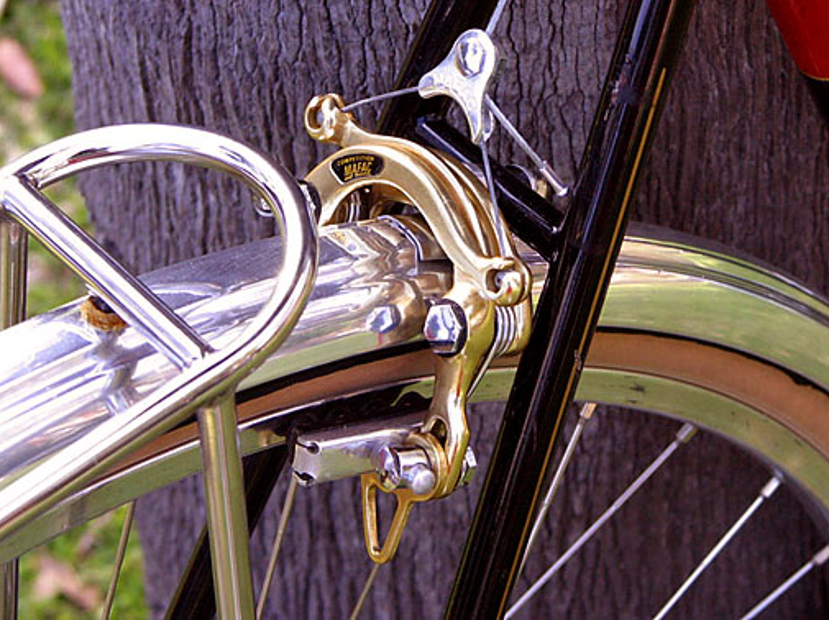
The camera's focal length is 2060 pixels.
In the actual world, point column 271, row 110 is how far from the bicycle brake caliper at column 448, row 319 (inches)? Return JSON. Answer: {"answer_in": 6.5}
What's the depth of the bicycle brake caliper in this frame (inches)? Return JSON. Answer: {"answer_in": 18.8}
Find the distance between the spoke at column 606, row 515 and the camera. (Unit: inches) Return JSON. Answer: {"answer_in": 23.6}
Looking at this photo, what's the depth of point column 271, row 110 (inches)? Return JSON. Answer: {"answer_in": 24.6}
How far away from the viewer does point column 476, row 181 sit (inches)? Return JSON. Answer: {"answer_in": 19.5}
